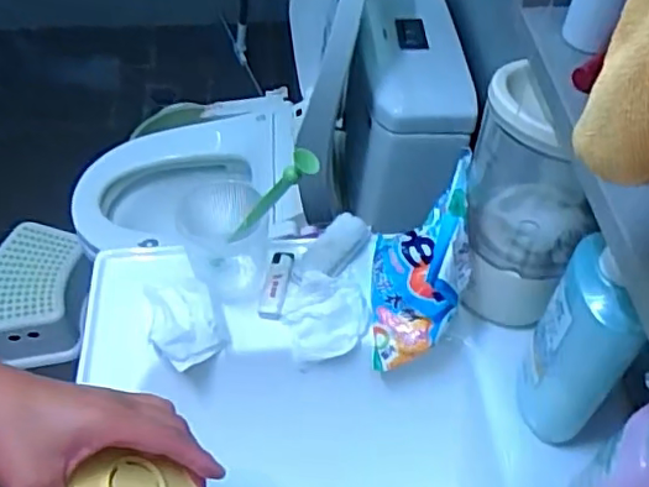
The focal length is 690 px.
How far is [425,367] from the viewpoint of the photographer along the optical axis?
2.193 feet

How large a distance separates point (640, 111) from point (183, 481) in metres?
0.364

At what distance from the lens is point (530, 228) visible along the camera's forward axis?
579 millimetres

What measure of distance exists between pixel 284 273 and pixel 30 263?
3.388ft

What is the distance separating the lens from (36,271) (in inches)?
60.60

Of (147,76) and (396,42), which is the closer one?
(396,42)

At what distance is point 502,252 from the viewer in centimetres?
62.0

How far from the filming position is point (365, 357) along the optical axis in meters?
0.672

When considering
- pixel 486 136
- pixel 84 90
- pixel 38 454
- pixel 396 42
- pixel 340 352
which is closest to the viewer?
pixel 38 454

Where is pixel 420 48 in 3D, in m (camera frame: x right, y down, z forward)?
(0.149, -0.301, 1.070)

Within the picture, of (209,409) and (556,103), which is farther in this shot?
(209,409)

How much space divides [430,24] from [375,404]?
26.46 inches

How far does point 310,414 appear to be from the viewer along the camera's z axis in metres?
0.678

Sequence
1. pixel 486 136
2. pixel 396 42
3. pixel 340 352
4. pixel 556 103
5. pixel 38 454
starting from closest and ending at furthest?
pixel 38 454 < pixel 556 103 < pixel 486 136 < pixel 340 352 < pixel 396 42

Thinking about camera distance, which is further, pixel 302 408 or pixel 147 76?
pixel 147 76

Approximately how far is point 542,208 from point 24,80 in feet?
6.508

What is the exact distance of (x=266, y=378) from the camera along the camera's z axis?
0.670 metres

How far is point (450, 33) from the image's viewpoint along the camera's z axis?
3.541ft

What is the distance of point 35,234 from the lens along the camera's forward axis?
1.557m

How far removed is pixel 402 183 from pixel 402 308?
42.9 centimetres

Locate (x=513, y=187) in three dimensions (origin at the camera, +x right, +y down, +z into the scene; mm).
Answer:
(167, -50, 611)

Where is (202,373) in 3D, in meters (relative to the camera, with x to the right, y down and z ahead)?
(-0.118, 0.125, 0.665)

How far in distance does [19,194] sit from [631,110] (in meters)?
1.973
